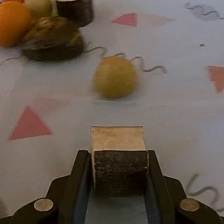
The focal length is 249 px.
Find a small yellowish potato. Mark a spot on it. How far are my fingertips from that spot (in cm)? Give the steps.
Where the fingertips would meet: pixel (117, 159), depth ≈ 12.9 cm
Small yellowish potato: pixel (115, 77), depth ≈ 14.4 cm
Forward = object depth - fingertip depth = 14.4 - 12.9 = 1.5 cm
Right of the fingertips ≈ -0.1 cm
Down from the fingertips ≈ -4.5 cm
Total distance = sqrt(forward^2 + right^2 + down^2) = sqrt(1.5^2 + (-0.1)^2 + (-4.5)^2) = 4.7 cm
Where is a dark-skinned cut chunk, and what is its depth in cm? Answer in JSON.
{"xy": [118, 160], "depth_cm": 10.1}
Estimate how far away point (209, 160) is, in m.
0.125
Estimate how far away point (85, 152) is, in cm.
11.3
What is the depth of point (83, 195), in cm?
9.0
